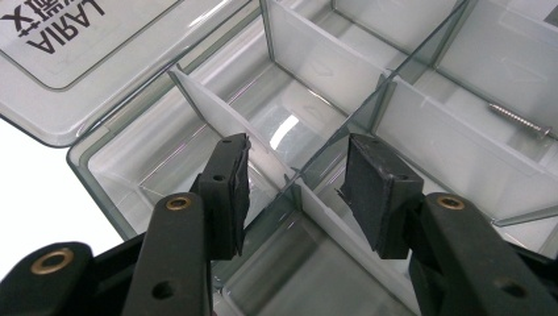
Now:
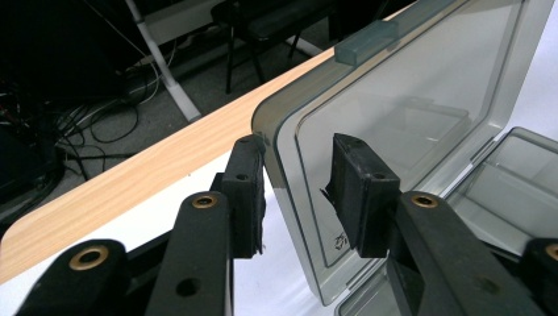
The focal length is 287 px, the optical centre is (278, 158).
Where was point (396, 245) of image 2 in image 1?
on the gripper
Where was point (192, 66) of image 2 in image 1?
out of view
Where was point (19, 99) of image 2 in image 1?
out of view
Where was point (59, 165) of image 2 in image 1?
out of view
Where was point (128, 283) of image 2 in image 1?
on the gripper
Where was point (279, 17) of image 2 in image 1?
out of view
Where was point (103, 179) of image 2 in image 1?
out of view
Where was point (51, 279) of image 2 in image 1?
on the gripper
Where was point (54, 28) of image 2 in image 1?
out of view
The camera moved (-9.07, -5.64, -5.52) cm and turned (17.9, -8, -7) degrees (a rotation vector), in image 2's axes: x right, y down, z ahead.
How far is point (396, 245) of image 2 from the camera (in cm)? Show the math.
Same point in image 1: it moves with the camera, so can't triangulate
Depth ≈ 7.1 cm
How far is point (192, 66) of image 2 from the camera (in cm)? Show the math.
Same point in image 1: out of view, so can't triangulate
Depth ≈ 171.1 cm
